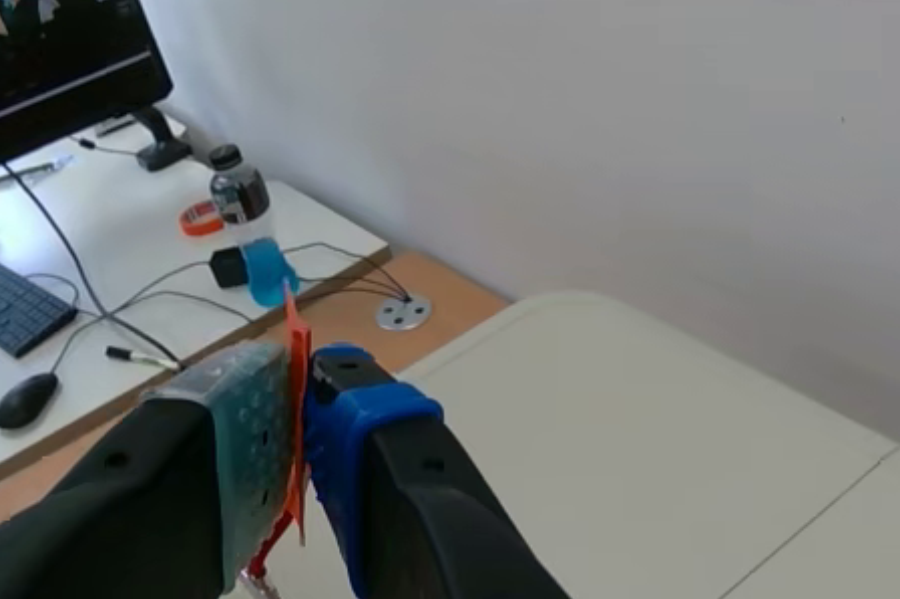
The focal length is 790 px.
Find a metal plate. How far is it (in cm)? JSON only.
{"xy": [396, 314], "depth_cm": 101.4}
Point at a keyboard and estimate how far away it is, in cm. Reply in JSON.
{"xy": [9, 308], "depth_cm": 123.4}
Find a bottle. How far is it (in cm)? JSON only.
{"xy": [240, 193], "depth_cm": 98.3}
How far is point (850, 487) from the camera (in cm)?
42.8
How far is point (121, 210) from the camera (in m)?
1.455
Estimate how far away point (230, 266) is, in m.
1.120
